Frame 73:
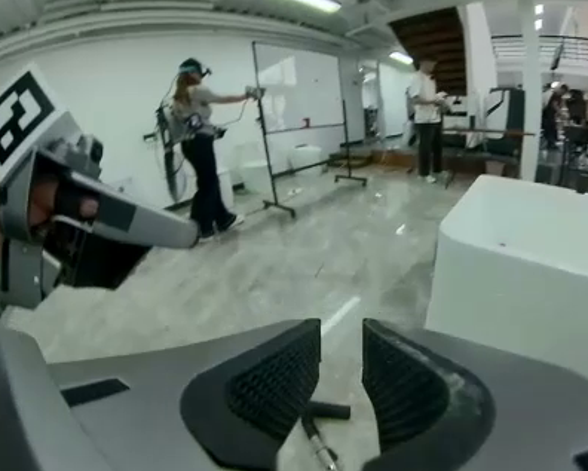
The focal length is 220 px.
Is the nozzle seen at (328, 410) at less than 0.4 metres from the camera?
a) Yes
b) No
b

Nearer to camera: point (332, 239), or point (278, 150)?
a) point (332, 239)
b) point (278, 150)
a

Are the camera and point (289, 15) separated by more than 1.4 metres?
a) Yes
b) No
a

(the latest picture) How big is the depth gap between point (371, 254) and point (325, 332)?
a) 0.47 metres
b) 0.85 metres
a

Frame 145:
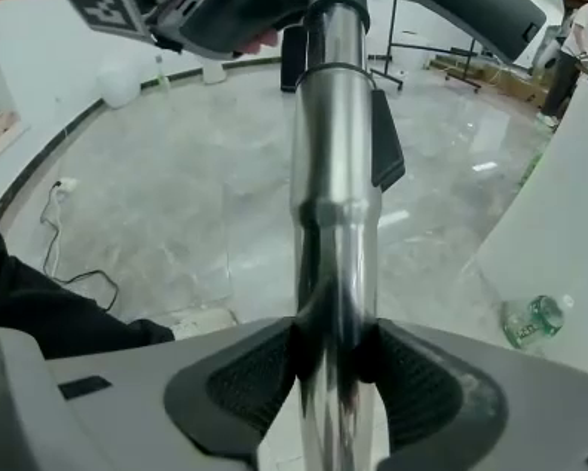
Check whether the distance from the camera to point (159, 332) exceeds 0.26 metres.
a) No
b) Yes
b

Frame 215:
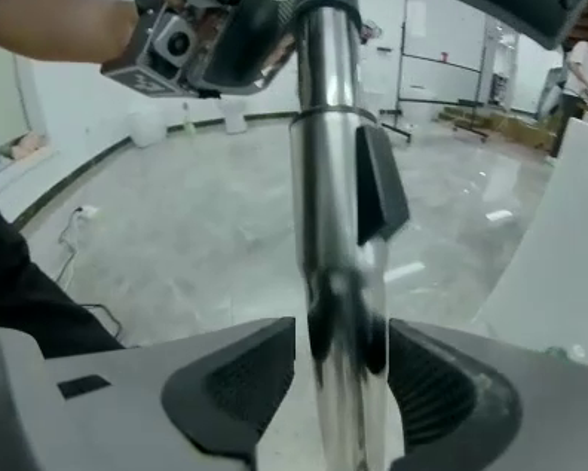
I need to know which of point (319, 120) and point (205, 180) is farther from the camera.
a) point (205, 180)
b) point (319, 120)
a

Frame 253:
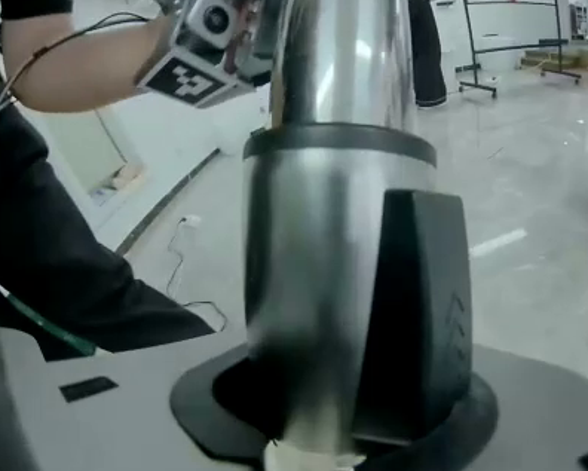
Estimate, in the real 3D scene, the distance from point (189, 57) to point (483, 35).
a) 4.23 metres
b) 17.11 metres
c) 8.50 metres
a

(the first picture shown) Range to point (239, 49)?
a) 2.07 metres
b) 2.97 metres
b

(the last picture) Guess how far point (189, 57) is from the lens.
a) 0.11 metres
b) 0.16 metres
a

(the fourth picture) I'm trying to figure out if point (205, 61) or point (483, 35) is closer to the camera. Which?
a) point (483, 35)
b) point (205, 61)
b

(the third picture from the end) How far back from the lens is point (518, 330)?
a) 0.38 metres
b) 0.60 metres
a

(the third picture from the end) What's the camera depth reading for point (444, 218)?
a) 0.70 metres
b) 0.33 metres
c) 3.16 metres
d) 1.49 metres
a

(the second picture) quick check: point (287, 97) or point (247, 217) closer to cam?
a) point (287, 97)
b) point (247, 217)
b

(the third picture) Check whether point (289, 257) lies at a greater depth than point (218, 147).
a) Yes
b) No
b

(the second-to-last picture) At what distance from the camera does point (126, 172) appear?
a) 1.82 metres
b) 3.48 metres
a

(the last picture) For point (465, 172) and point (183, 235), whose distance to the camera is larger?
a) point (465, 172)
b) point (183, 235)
b

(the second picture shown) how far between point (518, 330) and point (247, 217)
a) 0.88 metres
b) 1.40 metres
a

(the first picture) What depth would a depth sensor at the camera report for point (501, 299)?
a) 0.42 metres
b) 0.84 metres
a

